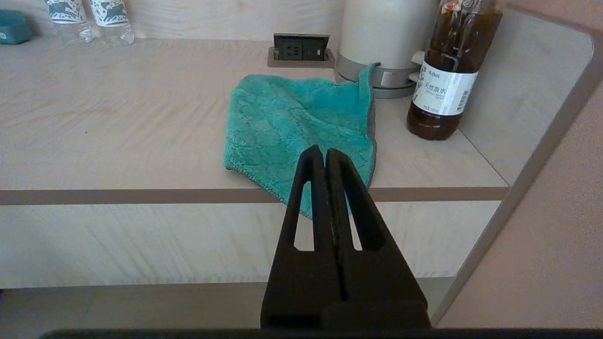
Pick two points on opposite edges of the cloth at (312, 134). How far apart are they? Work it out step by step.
True size ≈ 18.9 cm
Edge pixels: (225, 142), (374, 130)
Apparent size = √((374 − 225)² + (142 − 130)²) = 149 px
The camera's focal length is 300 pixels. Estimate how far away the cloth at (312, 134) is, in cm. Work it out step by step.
Distance = focal length × true size ÷ apparent size = 300 × 18.9 ÷ 149 = 38.1 cm
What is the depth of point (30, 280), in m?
0.398
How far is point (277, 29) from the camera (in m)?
0.741
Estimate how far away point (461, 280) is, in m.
0.462
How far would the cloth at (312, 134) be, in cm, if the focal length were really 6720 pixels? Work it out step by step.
Distance = focal length × true size ÷ apparent size = 6720 × 18.9 ÷ 149 = 852.4 cm
